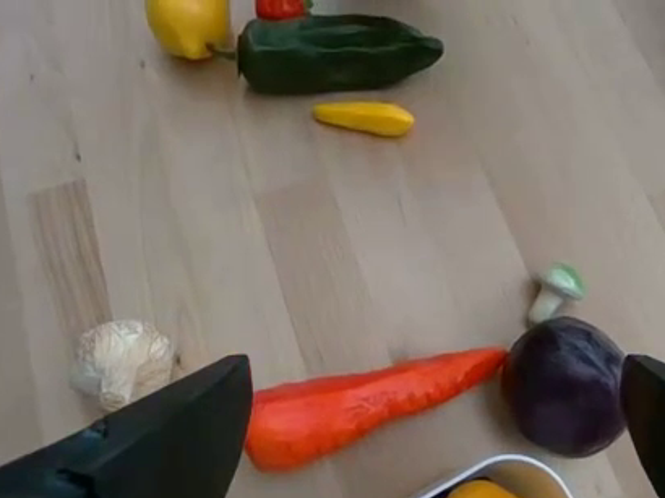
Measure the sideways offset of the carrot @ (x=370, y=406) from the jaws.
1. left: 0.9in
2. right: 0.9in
1
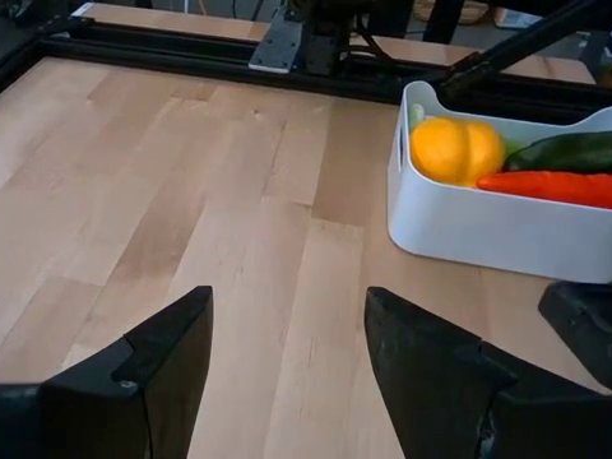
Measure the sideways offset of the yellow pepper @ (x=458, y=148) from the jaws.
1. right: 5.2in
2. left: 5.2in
1
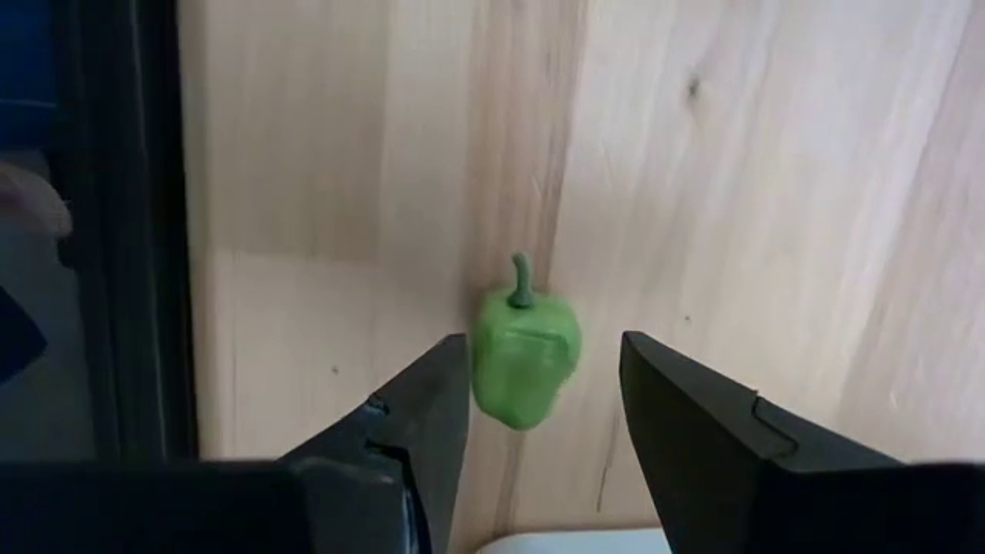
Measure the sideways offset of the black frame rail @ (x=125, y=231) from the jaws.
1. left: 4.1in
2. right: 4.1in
1
